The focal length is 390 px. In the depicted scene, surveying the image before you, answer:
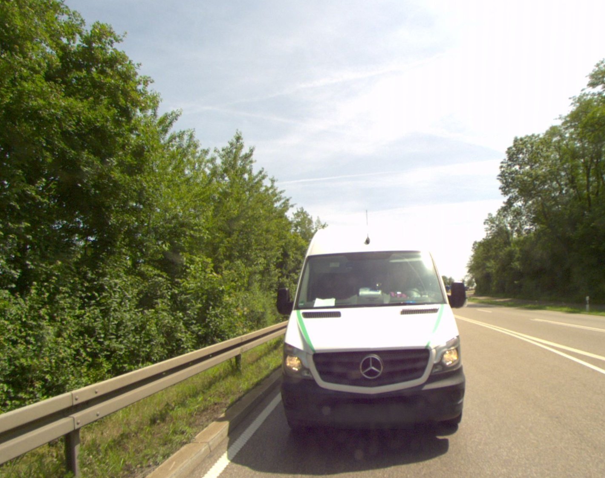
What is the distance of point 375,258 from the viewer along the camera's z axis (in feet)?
16.2

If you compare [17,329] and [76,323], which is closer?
[17,329]

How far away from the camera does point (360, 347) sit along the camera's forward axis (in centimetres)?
358

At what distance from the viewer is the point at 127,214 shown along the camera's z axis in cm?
941

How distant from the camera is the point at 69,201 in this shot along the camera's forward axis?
23.7ft

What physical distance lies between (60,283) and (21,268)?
65cm

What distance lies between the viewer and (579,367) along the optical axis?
6.80 m

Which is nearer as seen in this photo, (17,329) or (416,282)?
(416,282)

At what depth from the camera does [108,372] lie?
7.14 meters

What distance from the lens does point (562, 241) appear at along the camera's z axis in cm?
3839

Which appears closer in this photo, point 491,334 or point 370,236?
point 370,236

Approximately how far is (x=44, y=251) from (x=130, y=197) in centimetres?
209

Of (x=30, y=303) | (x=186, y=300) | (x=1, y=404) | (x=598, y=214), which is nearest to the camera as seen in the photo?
(x=1, y=404)

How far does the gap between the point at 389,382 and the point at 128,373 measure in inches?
234

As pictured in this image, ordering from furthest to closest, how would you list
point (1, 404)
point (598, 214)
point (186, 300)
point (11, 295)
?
point (598, 214) → point (186, 300) → point (11, 295) → point (1, 404)

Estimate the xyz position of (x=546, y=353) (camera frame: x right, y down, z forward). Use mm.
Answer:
(6176, 2823, 8556)

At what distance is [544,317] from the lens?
732 inches

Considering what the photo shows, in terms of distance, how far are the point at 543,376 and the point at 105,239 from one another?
28.6ft

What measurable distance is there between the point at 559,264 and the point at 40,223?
46806 millimetres

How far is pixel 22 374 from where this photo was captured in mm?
5679

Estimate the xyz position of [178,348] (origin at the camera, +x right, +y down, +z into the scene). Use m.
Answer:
(-2.73, 2.57, 9.28)

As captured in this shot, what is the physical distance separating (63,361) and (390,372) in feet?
17.8

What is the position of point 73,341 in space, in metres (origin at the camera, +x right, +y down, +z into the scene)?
(-3.53, 1.68, 6.72)
